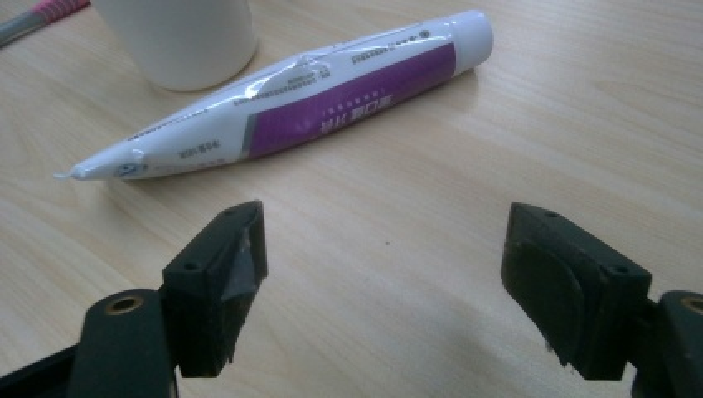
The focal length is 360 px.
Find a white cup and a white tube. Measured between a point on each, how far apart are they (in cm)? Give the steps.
White cup: pixel (186, 37), depth ≈ 17.2 cm
White tube: pixel (340, 82), depth ≈ 16.3 cm
Gap in the image plane ≈ 7.8 cm
Depth gap = 17.2 - 16.3 = 0.9 cm
Distance = sqrt(gap in the image plane^2 + depth gap^2) = sqrt(7.8^2 + 0.9^2) = 7.9 cm
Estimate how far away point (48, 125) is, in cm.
19.8
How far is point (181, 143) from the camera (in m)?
0.147
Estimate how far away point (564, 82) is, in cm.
18.5
